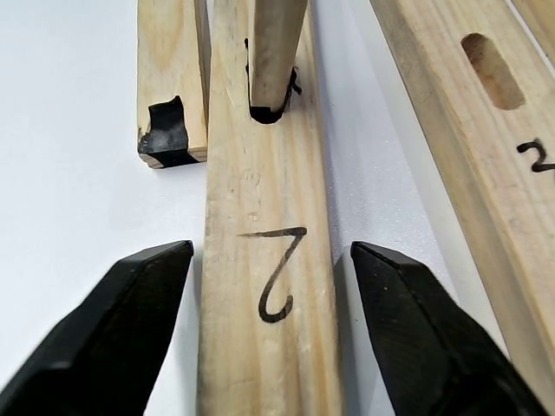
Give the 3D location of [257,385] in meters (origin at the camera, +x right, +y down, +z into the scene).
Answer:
(-0.006, 0.045, 0.075)

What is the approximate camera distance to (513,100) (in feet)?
0.335

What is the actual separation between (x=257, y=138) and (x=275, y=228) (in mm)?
33

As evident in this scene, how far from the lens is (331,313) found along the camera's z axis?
84mm

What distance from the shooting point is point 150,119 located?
11.2 cm

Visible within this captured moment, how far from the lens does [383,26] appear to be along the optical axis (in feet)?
0.444

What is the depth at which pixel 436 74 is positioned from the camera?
103 mm

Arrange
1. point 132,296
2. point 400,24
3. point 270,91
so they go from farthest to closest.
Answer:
1. point 400,24
2. point 270,91
3. point 132,296

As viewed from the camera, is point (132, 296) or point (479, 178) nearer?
point (132, 296)

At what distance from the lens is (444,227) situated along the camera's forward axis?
0.109 m

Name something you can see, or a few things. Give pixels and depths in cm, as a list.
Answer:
- wooden leg (259, 190): 8.8 cm

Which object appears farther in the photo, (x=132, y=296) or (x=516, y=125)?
(x=516, y=125)

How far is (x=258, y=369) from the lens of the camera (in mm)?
77

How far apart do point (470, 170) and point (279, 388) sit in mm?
95

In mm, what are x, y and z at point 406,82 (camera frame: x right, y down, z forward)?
(61, -68, 125)

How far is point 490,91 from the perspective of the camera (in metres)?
0.109

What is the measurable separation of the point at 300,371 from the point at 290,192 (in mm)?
55

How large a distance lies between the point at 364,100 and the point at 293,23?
7.8 centimetres
